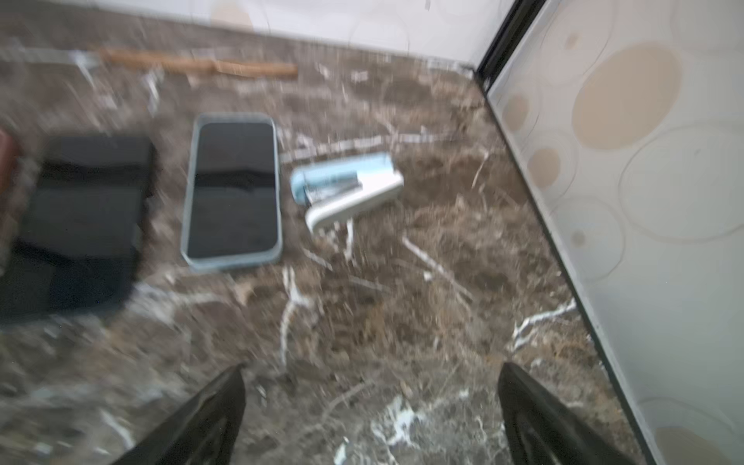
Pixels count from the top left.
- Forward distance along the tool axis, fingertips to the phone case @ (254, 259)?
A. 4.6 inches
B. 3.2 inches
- A
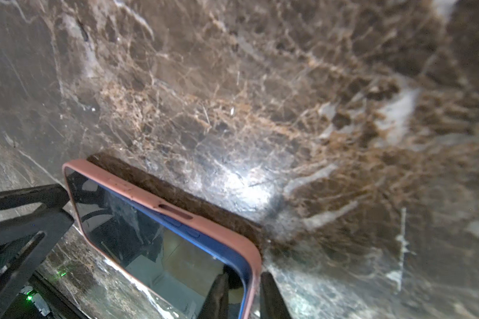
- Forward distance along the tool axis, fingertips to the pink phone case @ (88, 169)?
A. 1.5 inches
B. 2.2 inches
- B
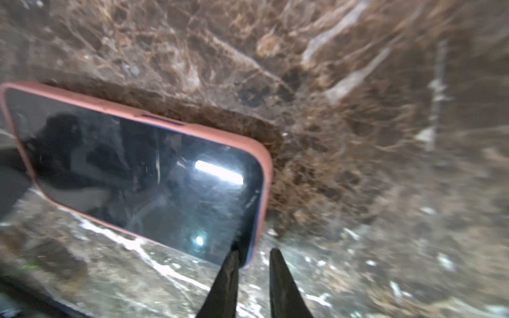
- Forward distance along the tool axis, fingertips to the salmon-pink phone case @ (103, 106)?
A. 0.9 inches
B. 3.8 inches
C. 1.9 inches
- A
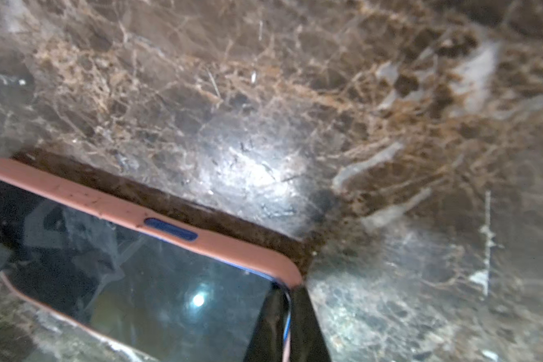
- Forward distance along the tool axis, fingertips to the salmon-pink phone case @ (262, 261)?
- 0.3 inches
